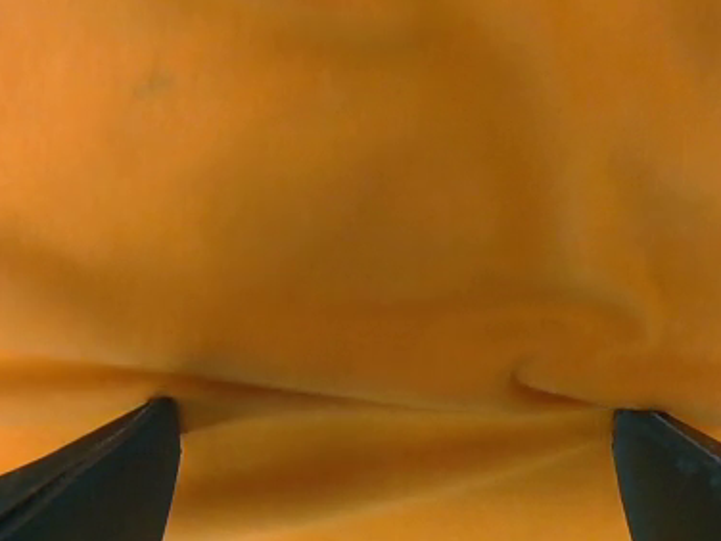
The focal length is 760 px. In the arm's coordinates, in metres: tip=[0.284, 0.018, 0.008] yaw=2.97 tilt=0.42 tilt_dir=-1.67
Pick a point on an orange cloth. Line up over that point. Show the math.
Orange cloth: pixel (411, 165)
Where the gripper would land: (395, 421)
Gap right in the picture ≈ 0.002 m
Gap up in the picture ≈ 0.051 m
Picture right, in the arm's axes = (cos(yaw), sin(yaw)) = (cos(2.97), sin(2.97)) = (-0.985, 0.171)
Picture up, in the arm's axes = (-sin(yaw), cos(yaw)) = (-0.171, -0.985)
Move = gap right × picture right + gap up × picture up = 0.002 × (-0.985, 0.171) + 0.051 × (-0.171, -0.985) = (-0.011, -0.050) m
New position = tip + move = (0.284, 0.018) + (-0.011, -0.050) = (0.273, -0.032) m
Length of the move = √((-0.011)² + (-0.050)²) = 0.051 m
Lined up to begin with (within 0.02 m)? 0.051 ≥ 0.02, so no
